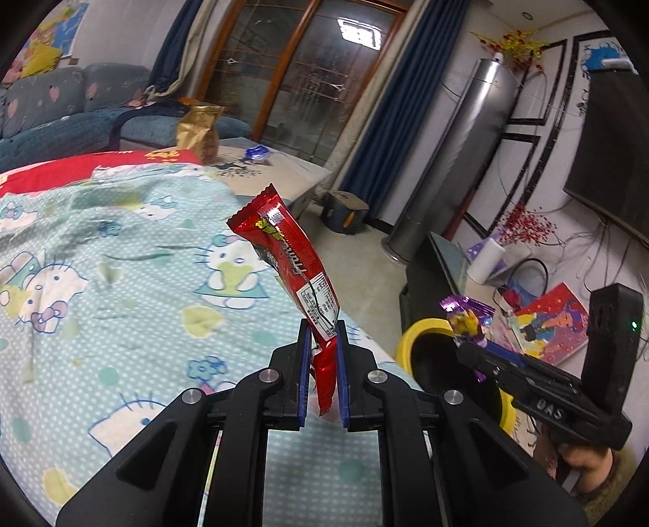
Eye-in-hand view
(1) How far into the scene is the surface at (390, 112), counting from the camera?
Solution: 160 cm
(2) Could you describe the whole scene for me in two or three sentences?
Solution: A black two-fingered gripper holds up a shiny wrapper in a lived-in room, above a surface covered with a pale blue-green cartoon-print cloth. Behind it are a blue sofa with cushions, a low table, sliding glass doors and dark blue curtains. On the right, a hand holds a second black device near a bin, with a television on the wall above.
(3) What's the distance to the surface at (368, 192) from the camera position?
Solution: 196 cm
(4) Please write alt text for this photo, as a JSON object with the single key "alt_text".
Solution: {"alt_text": "A black gripper holding a red snack wrapper over a cartoon-print cloth in a living room, with a second gripper device held by a person on the right."}
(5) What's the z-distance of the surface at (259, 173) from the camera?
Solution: 101 cm
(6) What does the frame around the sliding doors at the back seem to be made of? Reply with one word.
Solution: Wood
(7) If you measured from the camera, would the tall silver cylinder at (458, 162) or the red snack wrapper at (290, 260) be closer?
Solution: the red snack wrapper
